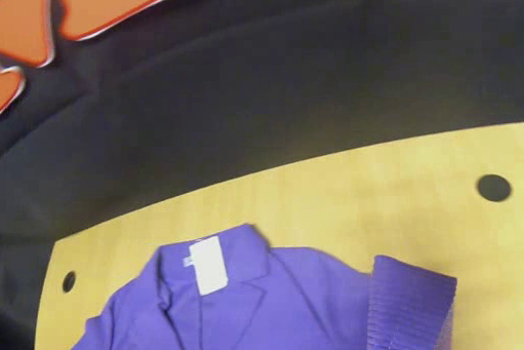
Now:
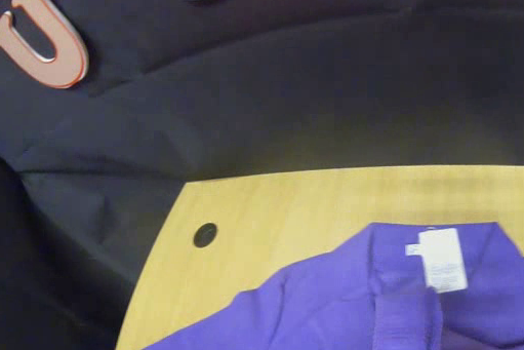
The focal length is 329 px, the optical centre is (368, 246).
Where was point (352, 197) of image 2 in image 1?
[155, 227]
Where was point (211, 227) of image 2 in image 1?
[72, 274]
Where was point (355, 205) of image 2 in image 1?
[157, 233]
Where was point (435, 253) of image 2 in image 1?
[203, 260]
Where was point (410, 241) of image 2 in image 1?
[186, 255]
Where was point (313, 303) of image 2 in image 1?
[128, 318]
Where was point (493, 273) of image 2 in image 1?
[244, 267]
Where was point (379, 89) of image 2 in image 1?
[121, 142]
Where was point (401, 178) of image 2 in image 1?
[187, 201]
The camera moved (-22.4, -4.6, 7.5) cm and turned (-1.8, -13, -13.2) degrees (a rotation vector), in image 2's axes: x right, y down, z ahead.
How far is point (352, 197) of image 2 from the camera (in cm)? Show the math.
Same point in image 1: (155, 227)
Lens distortion: too large to triangulate
Estimated depth ≈ 50.9 cm
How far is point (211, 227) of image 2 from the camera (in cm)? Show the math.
Same point in image 1: (72, 274)
Lens distortion: too large to triangulate
Estimated depth ≈ 54.4 cm
